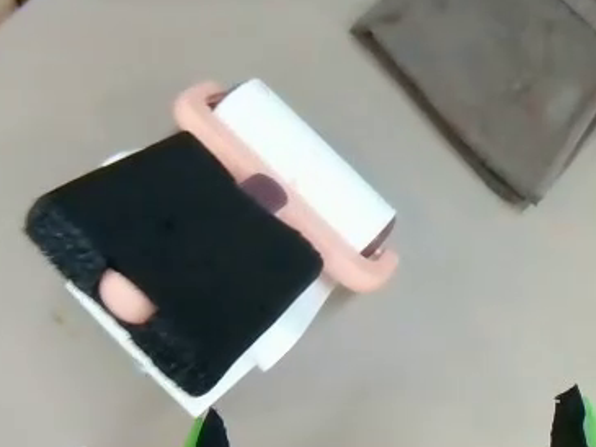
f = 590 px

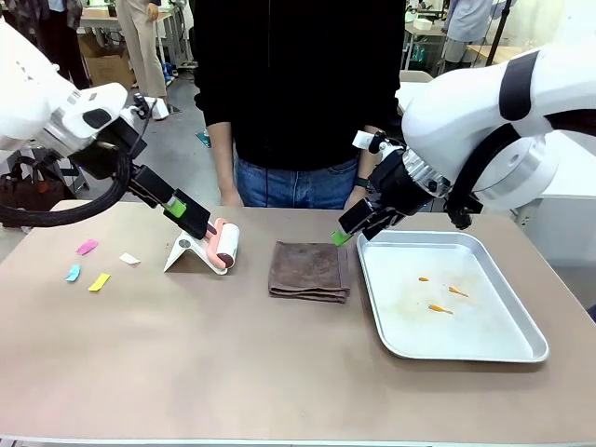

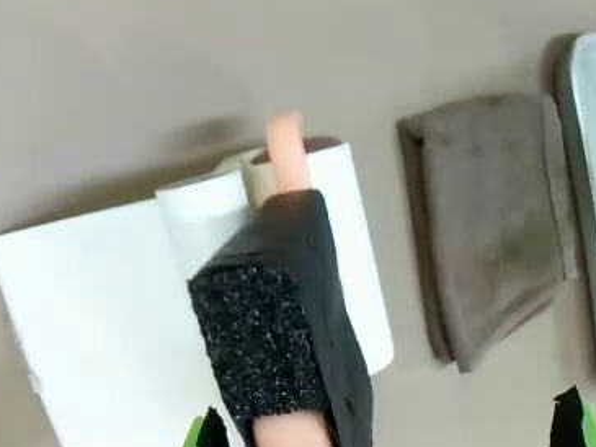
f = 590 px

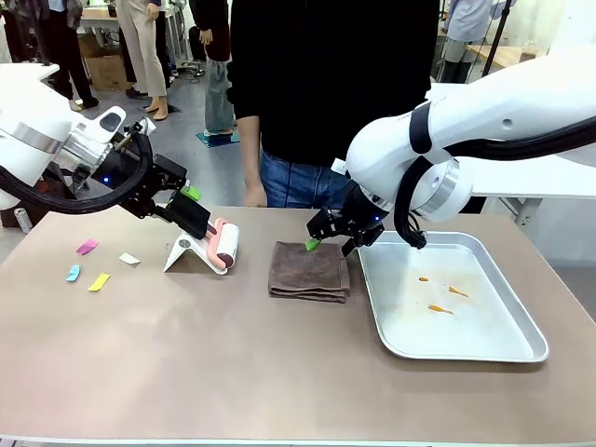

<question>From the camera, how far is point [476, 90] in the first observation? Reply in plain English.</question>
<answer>The range from the camera to point [476, 90] in the first observation is 35.9cm.</answer>
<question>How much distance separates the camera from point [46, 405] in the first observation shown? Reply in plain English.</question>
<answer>From the lens, point [46, 405] in the first observation shown is about 29.8cm away.</answer>
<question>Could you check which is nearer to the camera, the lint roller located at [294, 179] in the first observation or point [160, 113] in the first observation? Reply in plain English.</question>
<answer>Measured from the camera, the closer of the lint roller located at [294, 179] in the first observation and point [160, 113] in the first observation is the lint roller located at [294, 179] in the first observation.</answer>
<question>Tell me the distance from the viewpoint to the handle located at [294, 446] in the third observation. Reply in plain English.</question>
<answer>From where the picture was taken, the handle located at [294, 446] in the third observation is about 11.3cm away.</answer>
